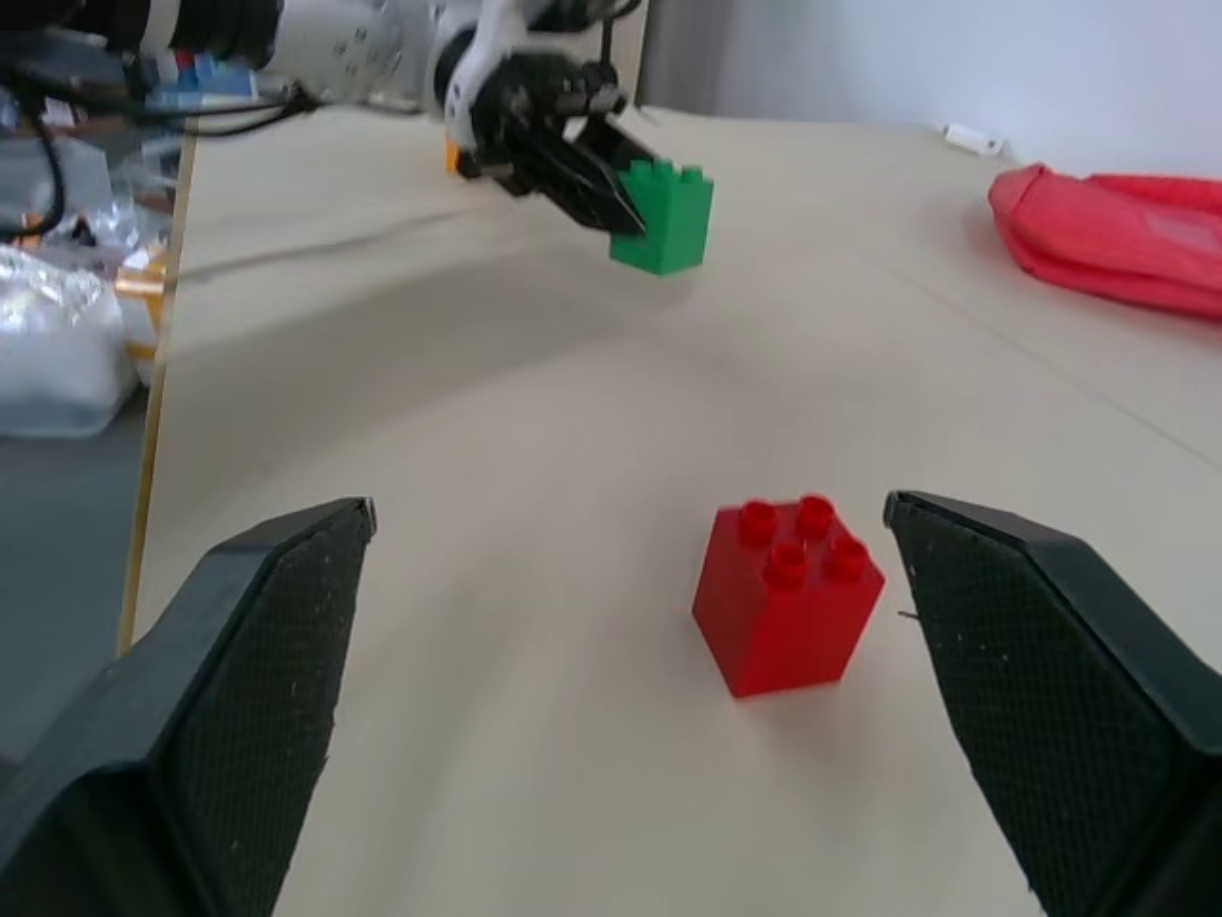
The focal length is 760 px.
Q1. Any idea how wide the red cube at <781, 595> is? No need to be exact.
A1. About 5 centimeters.

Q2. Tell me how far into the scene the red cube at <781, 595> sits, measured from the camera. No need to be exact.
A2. Estimated at 17 centimeters.

